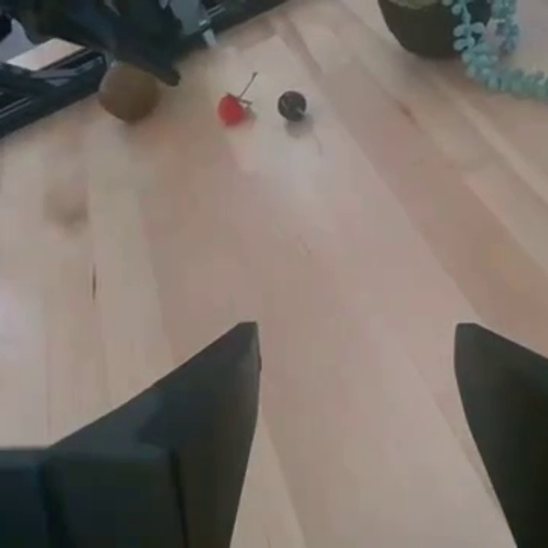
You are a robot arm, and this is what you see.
need to line up on the dark berry located at (291, 104), how much each way
[m]
0.026 m left, 0.042 m up
Using the camera on the wrist, should the hand be nudged up or down to point right at the small red strawberry located at (235, 105)?
up
What is the forward (approach-axis) distance from the jaw tips to the small red strawberry located at (235, 105)? [m]
0.374 m
How much reach is still needed along the approach axis to get level with the dark berry located at (291, 104)? [m]
0.343 m
Relative to the gripper, is the small red strawberry located at (235, 105) on the left?
yes
